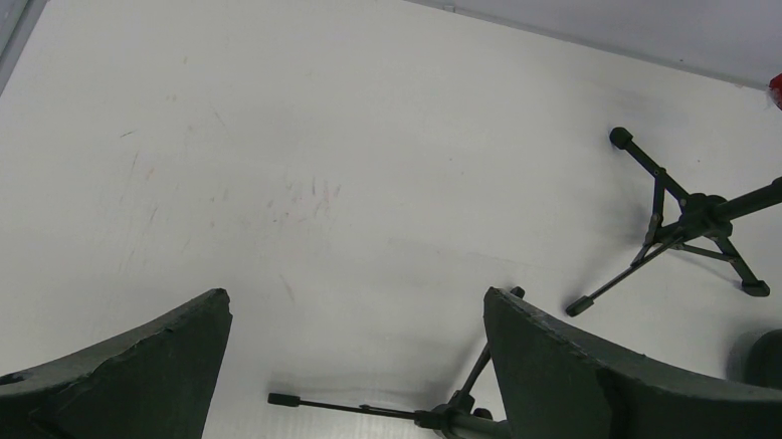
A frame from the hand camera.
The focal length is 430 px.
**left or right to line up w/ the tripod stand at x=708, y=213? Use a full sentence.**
For alignment with the tripod stand at x=708, y=213, the direction of travel is right.

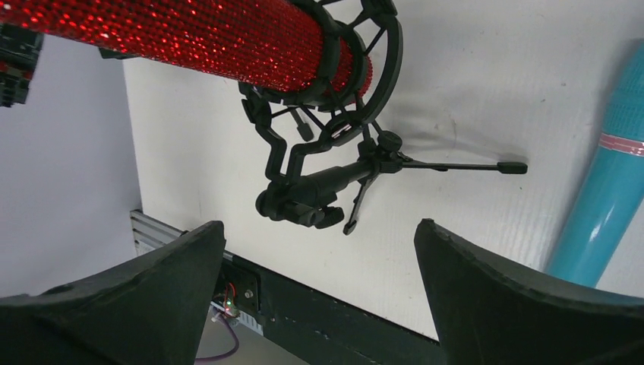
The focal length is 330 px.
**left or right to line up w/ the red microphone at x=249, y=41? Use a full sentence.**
For alignment with the red microphone at x=249, y=41, the direction of travel is left.

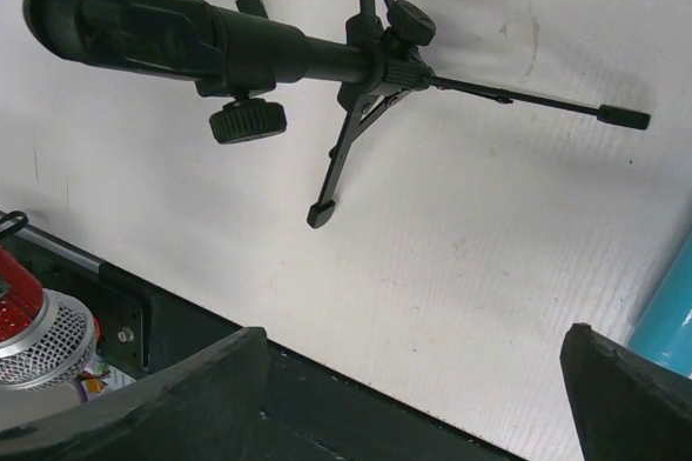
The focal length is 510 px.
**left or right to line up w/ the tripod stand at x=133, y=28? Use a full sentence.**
For alignment with the tripod stand at x=133, y=28, the direction of travel is left.

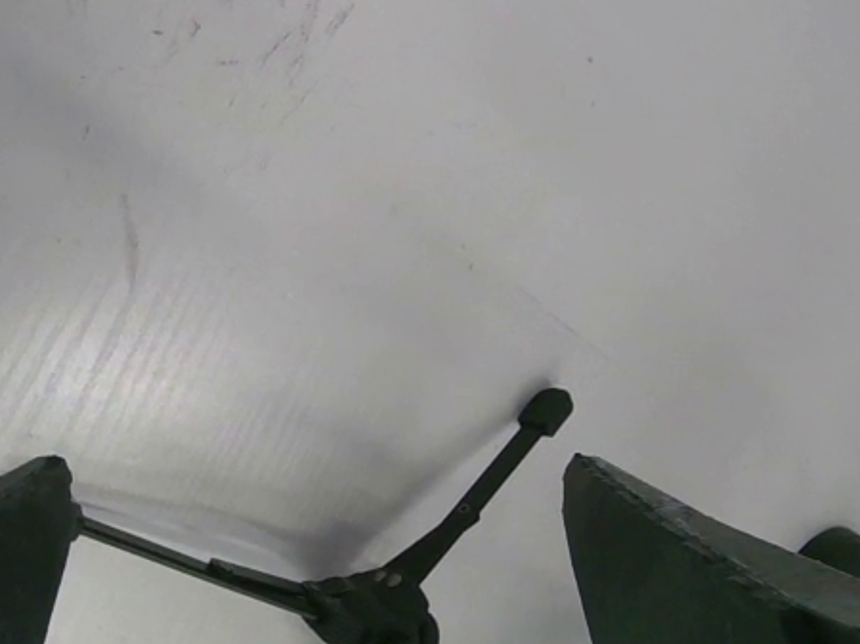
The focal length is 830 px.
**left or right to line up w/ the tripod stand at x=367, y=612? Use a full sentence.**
For alignment with the tripod stand at x=367, y=612, the direction of travel is right.

